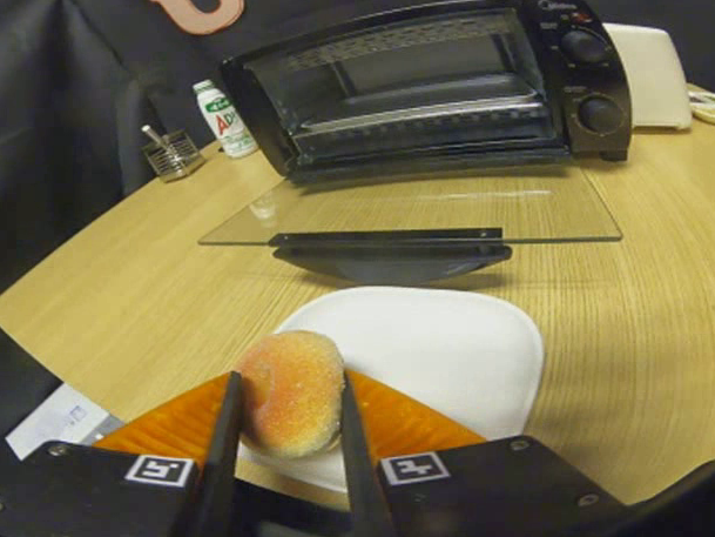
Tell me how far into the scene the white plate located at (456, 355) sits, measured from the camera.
Close to 0.193 m.
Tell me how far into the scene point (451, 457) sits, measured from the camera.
Close to 0.079 m.
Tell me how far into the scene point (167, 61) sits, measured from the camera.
Close to 0.944 m.
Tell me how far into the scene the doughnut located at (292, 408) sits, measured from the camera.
Close to 0.124 m.
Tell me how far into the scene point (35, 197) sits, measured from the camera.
Close to 0.791 m.
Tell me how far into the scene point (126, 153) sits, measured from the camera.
Close to 1.063 m.
